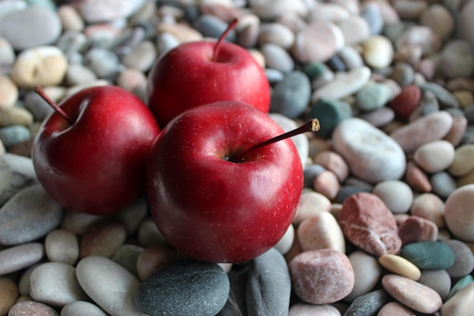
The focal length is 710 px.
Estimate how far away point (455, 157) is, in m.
0.405
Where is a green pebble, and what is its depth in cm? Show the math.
Position in the image: (428, 254)
Opposite edges: (400, 251), (454, 258)
Size in pixels = sqrt((454 - 400)**2 + (258 - 251)**2) = 54 px
Actual size ~ 2.7 cm
Depth = focal length * actual size / size in pixels = 710 * 2.7 / 54 = 35.5 cm
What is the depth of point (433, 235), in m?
0.363
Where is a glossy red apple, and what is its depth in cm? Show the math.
Position in the image: (222, 182)
Opposite edges: (218, 261), (229, 101)
Size in pixels = sqrt((229 - 218)**2 + (261 - 101)**2) = 160 px
Actual size ~ 7.1 cm
Depth = focal length * actual size / size in pixels = 710 * 7.1 / 160 = 31.5 cm
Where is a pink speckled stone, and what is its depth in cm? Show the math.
Position in the image: (322, 276)
Opposite edges: (290, 273), (353, 279)
Size in pixels = sqrt((353 - 290)**2 + (279 - 273)**2) = 63 px
Actual size ~ 3.0 cm
Depth = focal length * actual size / size in pixels = 710 * 3.0 / 63 = 33.8 cm
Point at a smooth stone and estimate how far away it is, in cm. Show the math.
Position in the image: (369, 151)
Opposite edges: (336, 126), (401, 176)
Size in pixels = sqrt((401 - 336)**2 + (176 - 126)**2) = 82 px
Actual size ~ 4.7 cm
Depth = focal length * actual size / size in pixels = 710 * 4.7 / 82 = 40.7 cm
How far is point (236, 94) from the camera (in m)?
0.371
